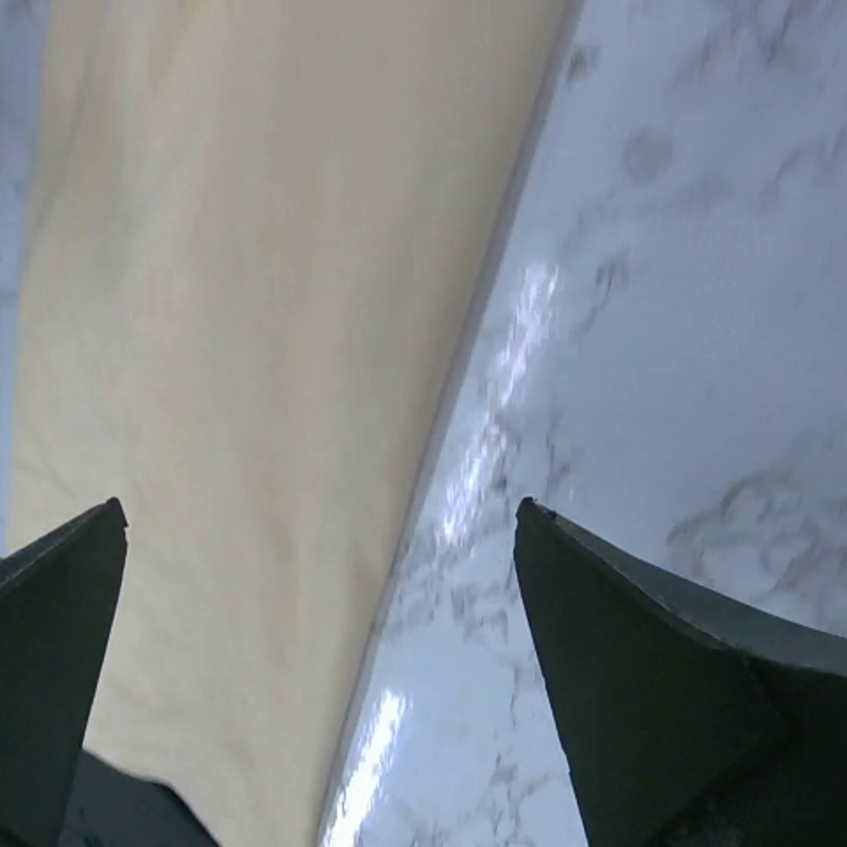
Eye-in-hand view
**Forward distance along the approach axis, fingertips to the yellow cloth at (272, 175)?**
about 14.9 centimeters

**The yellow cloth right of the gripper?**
nope

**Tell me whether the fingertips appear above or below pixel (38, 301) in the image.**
below

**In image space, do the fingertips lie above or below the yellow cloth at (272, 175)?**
below

